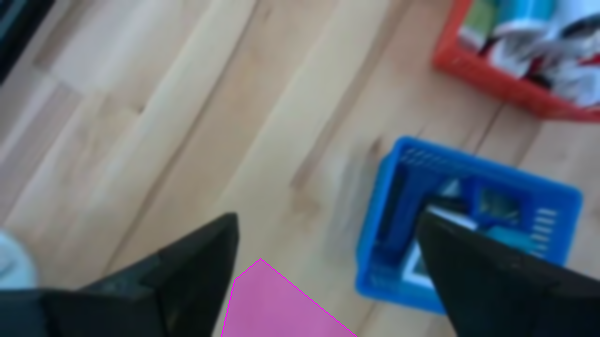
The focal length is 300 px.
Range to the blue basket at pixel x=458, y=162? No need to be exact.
22cm.
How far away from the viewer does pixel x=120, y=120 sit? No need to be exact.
24cm.
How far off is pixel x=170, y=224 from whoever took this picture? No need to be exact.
25cm.
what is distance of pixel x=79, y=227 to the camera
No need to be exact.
24cm.
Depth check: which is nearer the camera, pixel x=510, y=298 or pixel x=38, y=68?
Pixel x=510, y=298.
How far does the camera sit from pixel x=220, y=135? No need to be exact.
25cm.
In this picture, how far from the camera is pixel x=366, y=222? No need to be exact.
25cm.
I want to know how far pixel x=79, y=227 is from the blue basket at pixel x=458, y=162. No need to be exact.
30cm.
